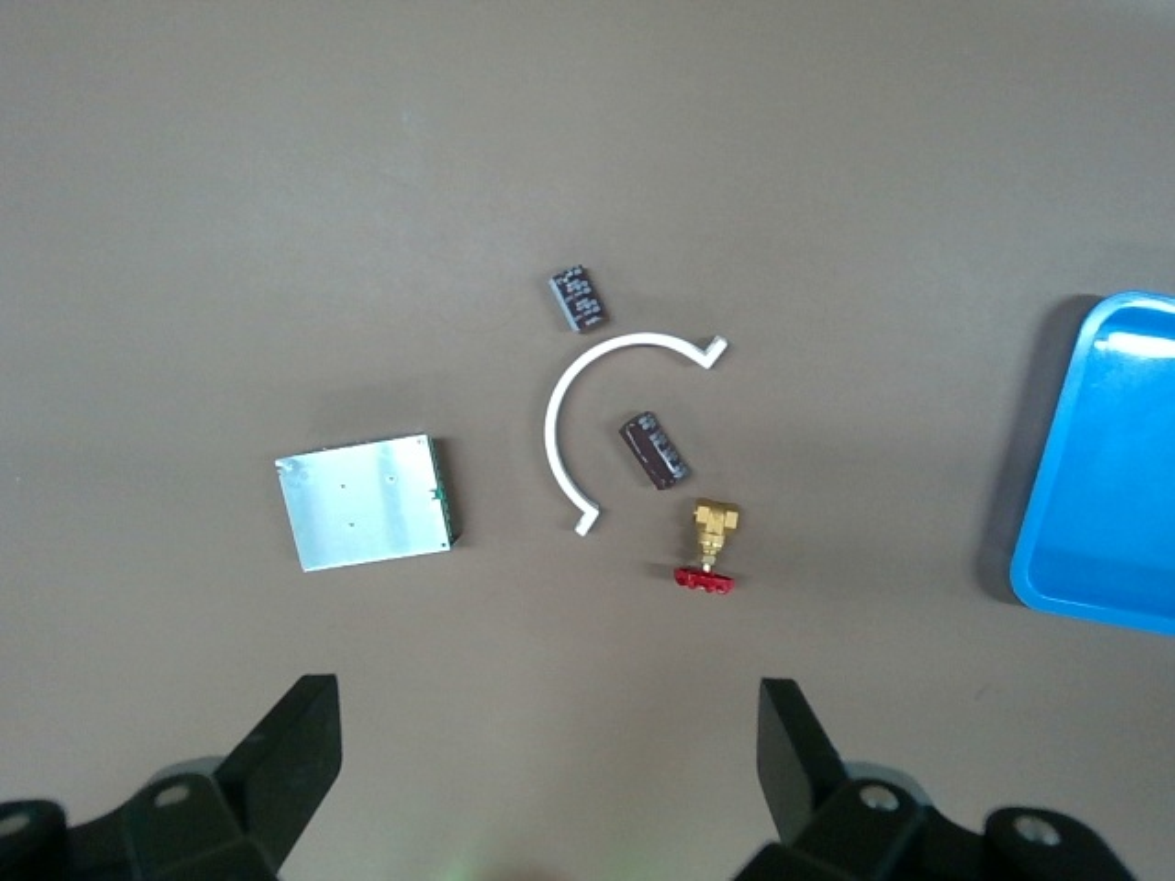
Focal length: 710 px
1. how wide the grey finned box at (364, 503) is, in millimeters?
134
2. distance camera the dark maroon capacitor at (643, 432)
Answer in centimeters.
57.7
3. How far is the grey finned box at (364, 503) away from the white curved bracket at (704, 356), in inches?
11.9
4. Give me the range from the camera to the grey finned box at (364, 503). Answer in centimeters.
58.7
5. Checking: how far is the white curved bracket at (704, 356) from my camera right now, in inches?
22.4
